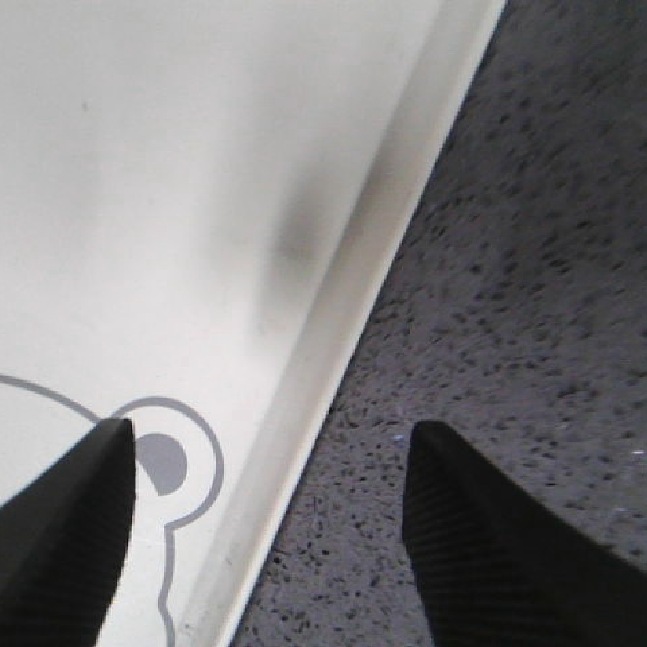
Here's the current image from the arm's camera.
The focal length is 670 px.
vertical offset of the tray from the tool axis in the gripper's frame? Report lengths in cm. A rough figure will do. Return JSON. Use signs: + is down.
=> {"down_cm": -3}
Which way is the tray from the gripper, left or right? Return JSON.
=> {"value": "left"}
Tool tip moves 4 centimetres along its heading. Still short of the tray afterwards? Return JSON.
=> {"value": true}
